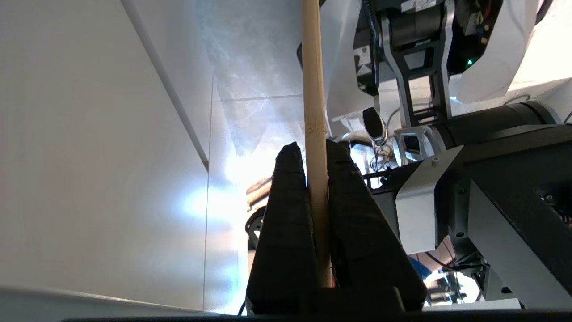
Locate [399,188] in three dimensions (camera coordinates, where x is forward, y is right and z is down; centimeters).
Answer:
(39.1, 15.3, 3.1)

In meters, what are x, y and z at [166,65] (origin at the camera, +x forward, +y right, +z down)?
(0.503, -0.207, -0.172)

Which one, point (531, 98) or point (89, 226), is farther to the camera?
point (531, 98)

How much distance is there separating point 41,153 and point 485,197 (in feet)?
1.447

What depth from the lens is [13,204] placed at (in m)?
0.195

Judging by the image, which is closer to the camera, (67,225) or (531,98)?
(67,225)

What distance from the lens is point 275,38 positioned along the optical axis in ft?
3.062

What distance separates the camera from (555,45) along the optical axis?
1.031 metres

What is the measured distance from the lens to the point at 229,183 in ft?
3.624

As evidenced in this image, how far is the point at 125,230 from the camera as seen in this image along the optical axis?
0.328 metres

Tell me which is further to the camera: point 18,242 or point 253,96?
point 253,96

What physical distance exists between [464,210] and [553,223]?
0.364 ft

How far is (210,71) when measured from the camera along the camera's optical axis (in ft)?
3.044

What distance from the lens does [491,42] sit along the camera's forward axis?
27.38 inches

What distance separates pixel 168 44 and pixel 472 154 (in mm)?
524

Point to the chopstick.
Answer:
(313, 89)

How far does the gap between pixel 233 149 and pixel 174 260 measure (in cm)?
93.0

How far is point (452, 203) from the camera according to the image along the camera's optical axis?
0.398 m
